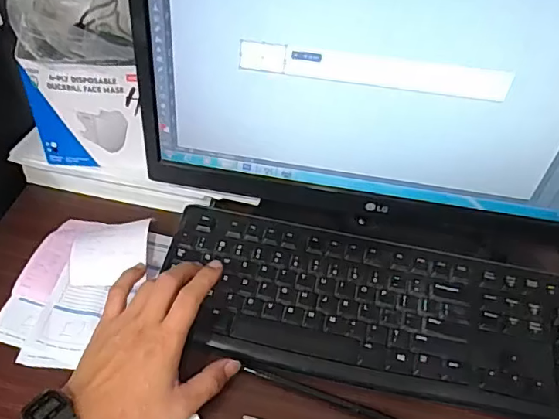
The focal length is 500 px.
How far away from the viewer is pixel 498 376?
432 mm

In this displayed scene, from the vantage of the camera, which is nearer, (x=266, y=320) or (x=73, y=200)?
(x=266, y=320)

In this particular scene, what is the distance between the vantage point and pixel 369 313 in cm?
46.1

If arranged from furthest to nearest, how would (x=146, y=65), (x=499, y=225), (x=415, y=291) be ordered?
(x=499, y=225) → (x=415, y=291) → (x=146, y=65)

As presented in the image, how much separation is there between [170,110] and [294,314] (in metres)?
0.212

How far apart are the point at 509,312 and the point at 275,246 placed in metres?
0.222

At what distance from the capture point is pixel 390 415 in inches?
16.22

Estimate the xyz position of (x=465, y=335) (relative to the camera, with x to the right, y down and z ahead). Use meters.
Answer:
(0.162, 0.115, 0.453)

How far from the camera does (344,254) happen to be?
1.651 ft

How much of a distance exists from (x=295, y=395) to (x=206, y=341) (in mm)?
92

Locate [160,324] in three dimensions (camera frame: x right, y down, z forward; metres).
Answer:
(-0.097, 0.094, 0.388)

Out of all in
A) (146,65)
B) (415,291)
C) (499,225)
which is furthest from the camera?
(499,225)

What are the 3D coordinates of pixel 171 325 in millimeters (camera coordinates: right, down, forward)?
(-88, 95, 389)

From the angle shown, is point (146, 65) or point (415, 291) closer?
point (146, 65)

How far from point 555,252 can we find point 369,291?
232 millimetres

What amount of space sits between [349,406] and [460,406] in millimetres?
91

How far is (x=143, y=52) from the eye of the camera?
16.21 inches

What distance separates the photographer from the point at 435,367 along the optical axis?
0.433 meters

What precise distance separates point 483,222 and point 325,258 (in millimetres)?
182

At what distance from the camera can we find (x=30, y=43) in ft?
1.434

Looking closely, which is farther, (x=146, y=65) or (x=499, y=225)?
(x=499, y=225)

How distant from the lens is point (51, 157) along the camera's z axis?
52.9 cm

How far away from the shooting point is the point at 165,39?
1.332 feet
